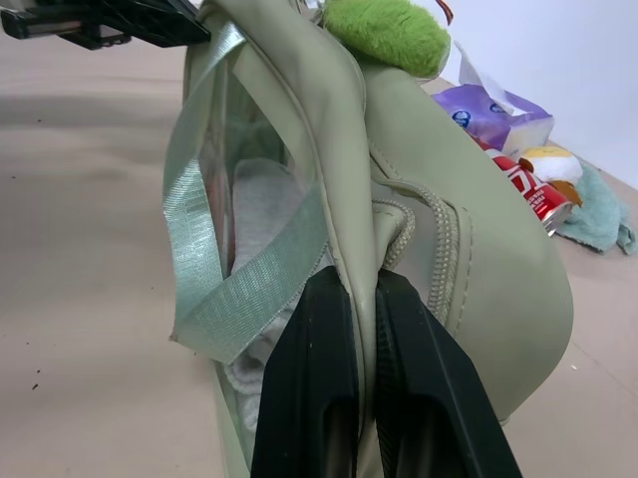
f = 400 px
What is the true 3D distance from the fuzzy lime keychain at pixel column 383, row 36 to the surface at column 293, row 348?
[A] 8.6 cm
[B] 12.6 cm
[B] 12.6 cm
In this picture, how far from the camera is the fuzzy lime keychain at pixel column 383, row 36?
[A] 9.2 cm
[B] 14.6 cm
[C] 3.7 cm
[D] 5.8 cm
[B] 14.6 cm
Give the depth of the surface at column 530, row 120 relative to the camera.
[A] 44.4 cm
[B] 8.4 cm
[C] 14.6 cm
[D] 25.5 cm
[A] 44.4 cm
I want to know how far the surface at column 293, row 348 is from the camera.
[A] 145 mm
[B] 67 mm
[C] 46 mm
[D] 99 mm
[B] 67 mm
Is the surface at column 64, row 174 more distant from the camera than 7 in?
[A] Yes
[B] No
[A] Yes
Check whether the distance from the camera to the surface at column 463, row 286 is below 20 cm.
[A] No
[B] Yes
[B] Yes
